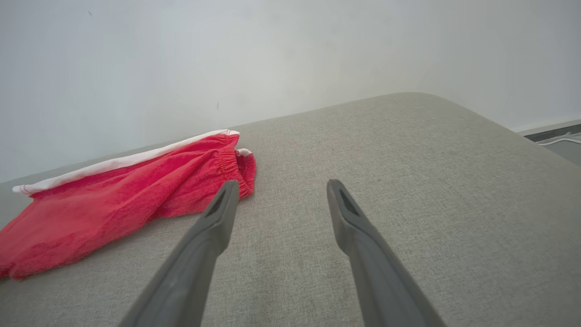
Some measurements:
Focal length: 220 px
(1) How far does the plain pale wall @ column 273, row 54 lie from the point of view of this shot?
Solution: 19.7 in
(2) How do pixel column 190, row 170 and pixel column 509, row 136 compare, which is closer to the camera?
Solution: Pixel column 190, row 170
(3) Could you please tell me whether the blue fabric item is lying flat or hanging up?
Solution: The fabric item is actually red with white trim, not blue, and it is lying flat.
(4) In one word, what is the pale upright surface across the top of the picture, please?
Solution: Wall
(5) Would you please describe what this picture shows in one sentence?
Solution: Two grey gripper fingers reach over a grey fabric-like surface, with a crumpled red and white cloth item on the left and a pale wall behind.
